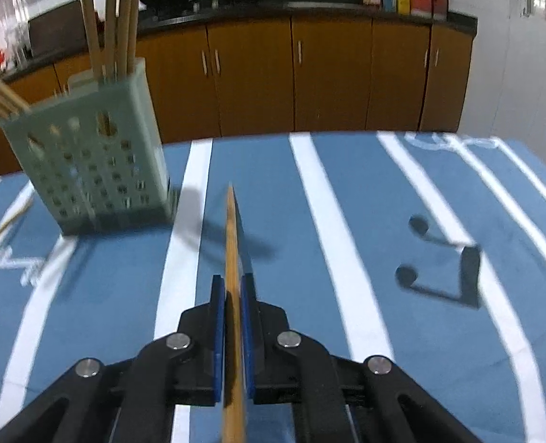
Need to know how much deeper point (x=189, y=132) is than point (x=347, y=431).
131.9 cm
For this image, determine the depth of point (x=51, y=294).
19.7 cm
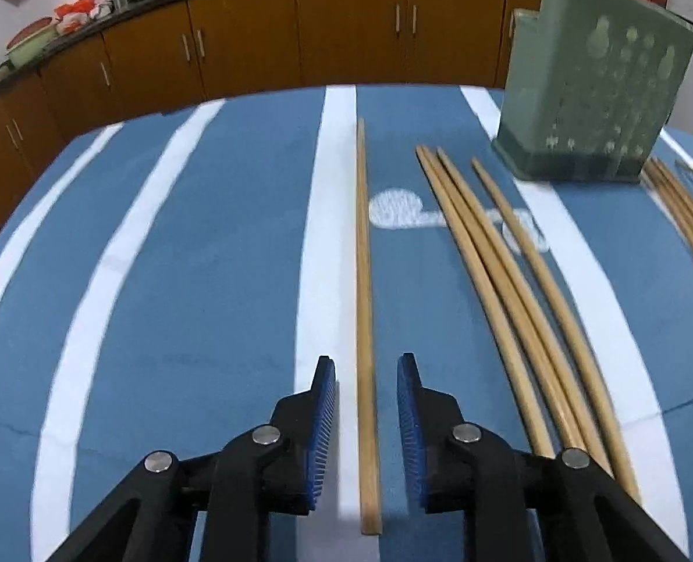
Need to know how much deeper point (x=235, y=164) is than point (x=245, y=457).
16.5 cm
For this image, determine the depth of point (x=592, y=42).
12.8 cm
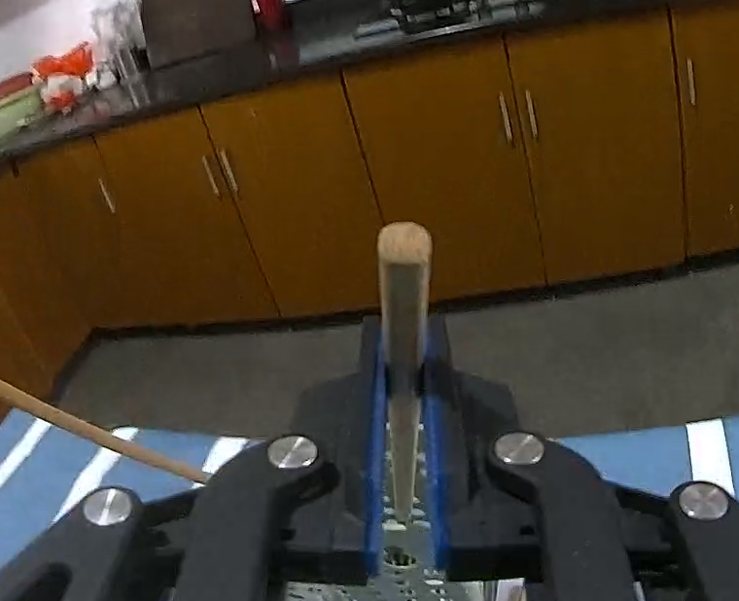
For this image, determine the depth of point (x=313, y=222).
152.6 cm
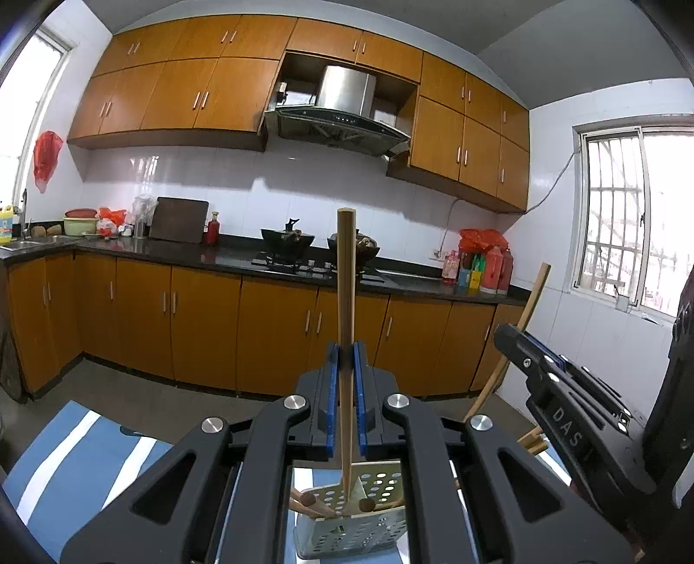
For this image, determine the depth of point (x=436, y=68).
136.8 cm
